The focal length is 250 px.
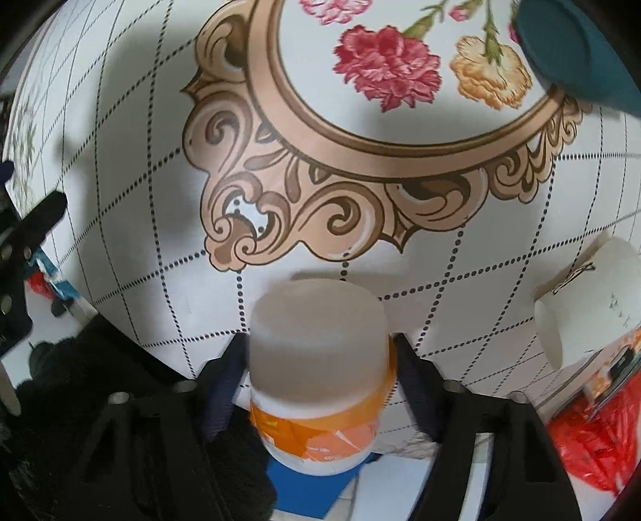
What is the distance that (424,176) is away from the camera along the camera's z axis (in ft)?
0.397

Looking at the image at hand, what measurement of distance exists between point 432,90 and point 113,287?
31.3cm

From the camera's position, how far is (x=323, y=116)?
0.364 ft

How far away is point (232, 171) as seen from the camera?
0.428 ft

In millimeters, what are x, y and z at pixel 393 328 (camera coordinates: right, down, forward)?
(55, 42, 176)

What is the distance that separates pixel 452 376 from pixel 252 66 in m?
0.292

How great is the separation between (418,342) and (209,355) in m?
0.193

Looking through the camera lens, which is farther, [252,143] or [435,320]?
[435,320]

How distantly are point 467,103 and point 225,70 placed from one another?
13.7 cm

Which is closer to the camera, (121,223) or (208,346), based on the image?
(121,223)

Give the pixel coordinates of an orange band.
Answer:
(319,435)

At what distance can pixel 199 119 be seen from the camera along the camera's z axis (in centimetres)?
11.4

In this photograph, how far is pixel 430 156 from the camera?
0.376 ft

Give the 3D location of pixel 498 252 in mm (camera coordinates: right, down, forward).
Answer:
(122, -14, 136)

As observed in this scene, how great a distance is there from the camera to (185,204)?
0.143 metres

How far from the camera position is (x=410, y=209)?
13.2 cm

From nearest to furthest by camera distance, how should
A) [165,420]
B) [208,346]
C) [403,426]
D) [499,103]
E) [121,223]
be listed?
[165,420] < [499,103] < [121,223] < [208,346] < [403,426]

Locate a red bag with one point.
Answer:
(592, 437)

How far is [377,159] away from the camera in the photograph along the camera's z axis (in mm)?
120
